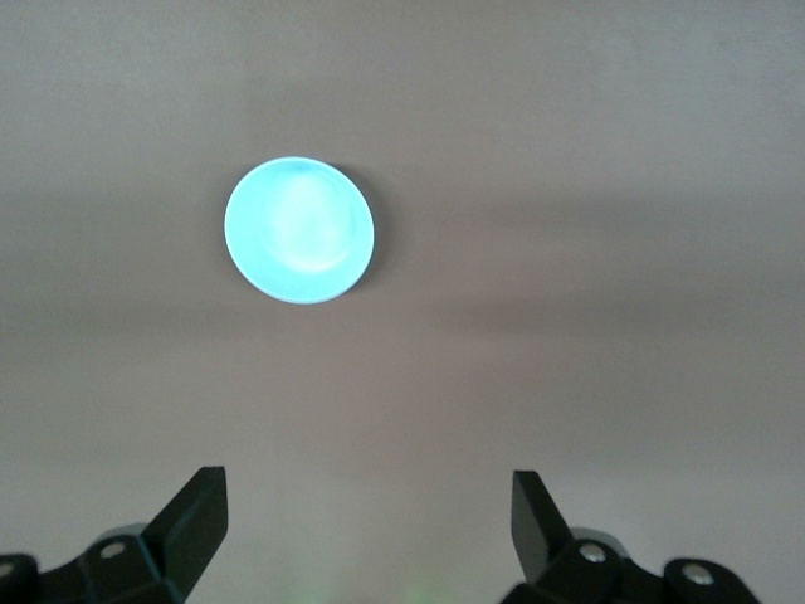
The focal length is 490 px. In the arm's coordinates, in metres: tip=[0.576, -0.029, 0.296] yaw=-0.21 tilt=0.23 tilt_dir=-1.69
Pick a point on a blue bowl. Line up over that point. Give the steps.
Blue bowl: at (297, 223)
Spot straight below the gripper: (382, 256)
Error right in the image ≈ -0.075 m
Error up in the image ≈ 0.033 m
Image right, in the arm's axes = (cos(yaw), sin(yaw)) = (cos(-0.21), sin(-0.21)) = (0.978, -0.208)
Image up, in the arm's axes = (-sin(yaw), cos(yaw)) = (0.208, 0.978)
Move = error right × image right + error up × image up = -0.075 × (0.978, -0.208) + 0.033 × (0.208, 0.978) = (-0.066, 0.048) m
Goal = tip + move = (0.576, -0.029) + (-0.066, 0.048) = (0.510, 0.019) m
Distance to move = √((-0.066)² + 0.048²) = 0.082 m
Lined up to begin with (within 0.02 m)? 0.082 ≥ 0.02, so no
